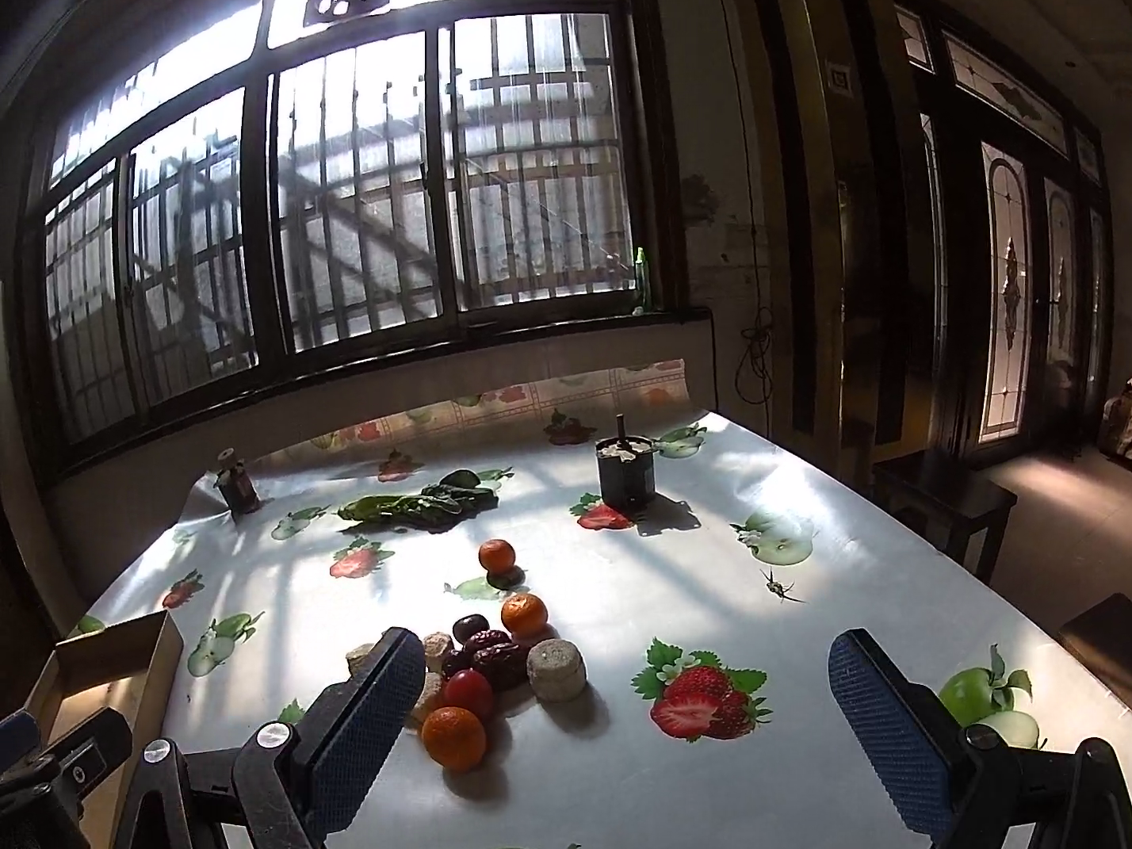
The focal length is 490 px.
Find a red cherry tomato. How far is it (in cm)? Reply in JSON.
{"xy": [468, 692], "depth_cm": 24.6}
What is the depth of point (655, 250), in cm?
129.9
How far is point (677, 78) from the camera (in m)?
1.07
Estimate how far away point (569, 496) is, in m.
0.53
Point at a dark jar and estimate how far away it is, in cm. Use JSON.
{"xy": [239, 486], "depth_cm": 57.9}
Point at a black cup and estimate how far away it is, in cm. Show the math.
Pixel: (627, 470)
Edge pixels: (598, 466), (653, 464)
Size in pixels = √((653 - 598)² + (466 - 464)²) = 55 px
Physical size ≈ 5.5 cm
Distance = focal length × physical size / size in pixels = 490 × 5.5 / 55 = 49.0 cm
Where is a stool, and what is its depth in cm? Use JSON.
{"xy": [944, 506], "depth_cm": 103.8}
